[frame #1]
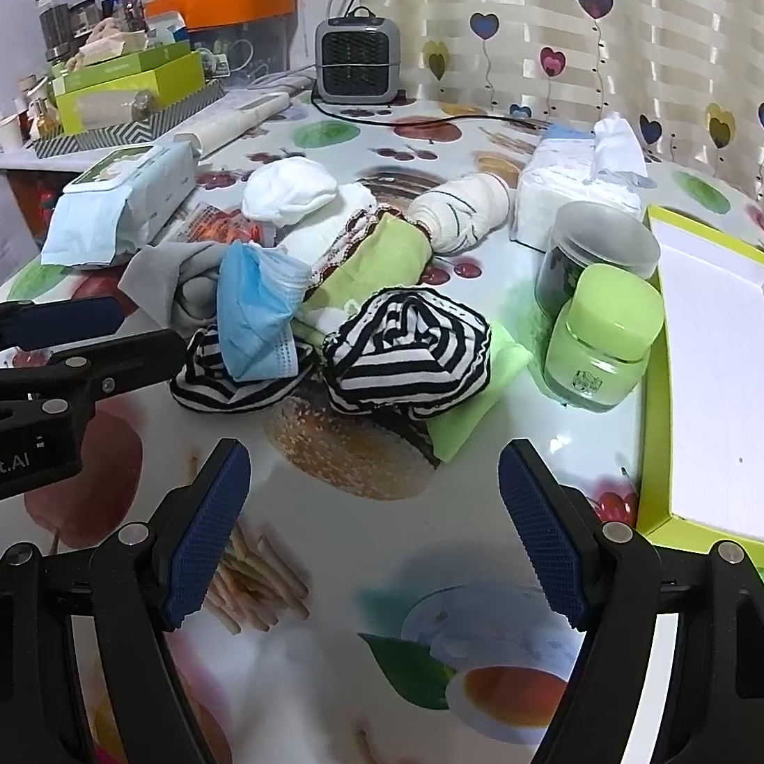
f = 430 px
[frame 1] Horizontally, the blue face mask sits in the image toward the left.
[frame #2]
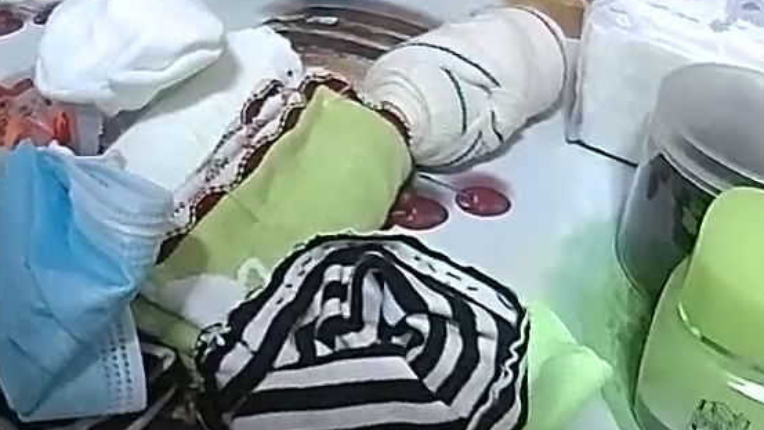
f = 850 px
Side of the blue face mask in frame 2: left.
